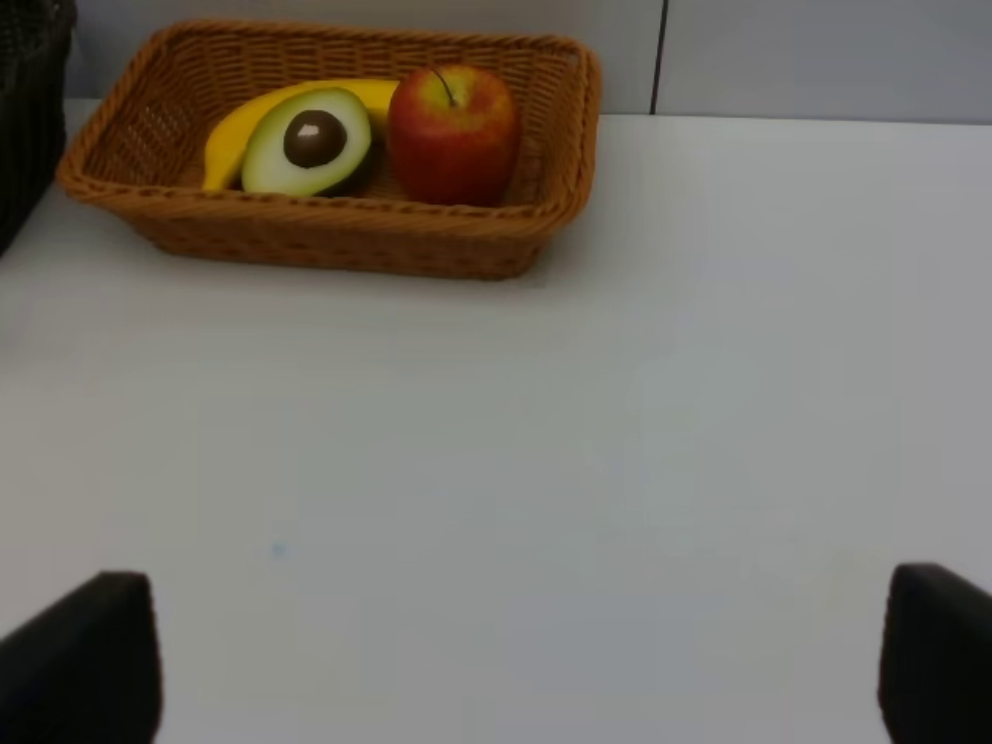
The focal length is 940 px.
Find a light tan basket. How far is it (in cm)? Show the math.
Pixel: (334, 233)
Opposite edges: (75, 136), (593, 161)
Span in pixels = √((593 − 75)² + (161 − 136)²) = 519 px
Actual span ≈ 30.0 cm
Depth = focal length × actual span ÷ span in pixels = 940 × 30.0 ÷ 519 = 54.3 cm
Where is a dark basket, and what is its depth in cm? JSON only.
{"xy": [24, 93], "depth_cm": 54.1}
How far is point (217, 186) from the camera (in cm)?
59.2
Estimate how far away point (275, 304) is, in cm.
55.5
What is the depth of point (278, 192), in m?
0.569
